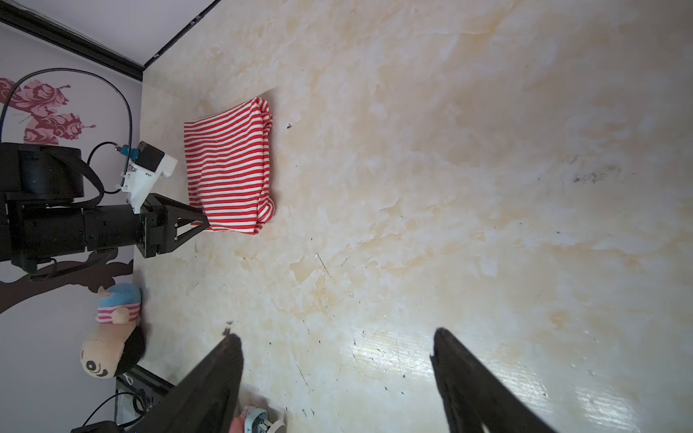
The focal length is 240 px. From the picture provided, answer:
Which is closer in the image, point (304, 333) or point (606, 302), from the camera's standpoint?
point (606, 302)

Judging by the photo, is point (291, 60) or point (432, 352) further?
point (291, 60)

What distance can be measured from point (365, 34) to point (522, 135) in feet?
0.689

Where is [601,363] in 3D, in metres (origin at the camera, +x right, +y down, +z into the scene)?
(0.189, 0.106, 0.174)

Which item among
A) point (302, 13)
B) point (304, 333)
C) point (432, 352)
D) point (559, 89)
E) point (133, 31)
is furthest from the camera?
point (133, 31)

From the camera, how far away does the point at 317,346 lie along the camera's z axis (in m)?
0.303

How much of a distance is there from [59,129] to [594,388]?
38.30 inches

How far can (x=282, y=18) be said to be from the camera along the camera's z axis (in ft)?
1.258

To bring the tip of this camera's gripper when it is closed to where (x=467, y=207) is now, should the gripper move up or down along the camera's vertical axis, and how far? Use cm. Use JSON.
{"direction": "up", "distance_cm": 4.9}

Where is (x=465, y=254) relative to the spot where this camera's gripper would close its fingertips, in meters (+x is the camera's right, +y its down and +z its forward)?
(0.119, -0.009, 0.130)

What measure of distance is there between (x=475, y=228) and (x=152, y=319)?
660 millimetres

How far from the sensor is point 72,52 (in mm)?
598

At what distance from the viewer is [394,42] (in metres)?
0.278

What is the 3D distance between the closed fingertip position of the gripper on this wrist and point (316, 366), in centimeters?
25.0

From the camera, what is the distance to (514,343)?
201 millimetres

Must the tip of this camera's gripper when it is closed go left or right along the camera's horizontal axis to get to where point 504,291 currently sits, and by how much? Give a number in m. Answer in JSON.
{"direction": "right", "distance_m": 0.144}

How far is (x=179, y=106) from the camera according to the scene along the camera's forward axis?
1.784 ft

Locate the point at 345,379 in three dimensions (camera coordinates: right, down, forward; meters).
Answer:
(0.010, 0.187, 0.279)

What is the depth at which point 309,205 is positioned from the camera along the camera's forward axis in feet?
1.073

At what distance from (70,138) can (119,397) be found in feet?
1.973

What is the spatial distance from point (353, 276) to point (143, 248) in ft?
1.014

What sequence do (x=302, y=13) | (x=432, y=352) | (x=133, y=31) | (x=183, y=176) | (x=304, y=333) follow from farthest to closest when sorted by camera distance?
(x=133, y=31) > (x=183, y=176) > (x=302, y=13) > (x=304, y=333) > (x=432, y=352)

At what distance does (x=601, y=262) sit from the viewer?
0.583 feet

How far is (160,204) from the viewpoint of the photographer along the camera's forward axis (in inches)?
14.57

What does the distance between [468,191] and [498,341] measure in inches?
4.86

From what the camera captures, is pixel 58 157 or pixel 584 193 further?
pixel 58 157

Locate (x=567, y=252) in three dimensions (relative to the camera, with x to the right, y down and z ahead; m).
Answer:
(0.178, 0.034, 0.188)
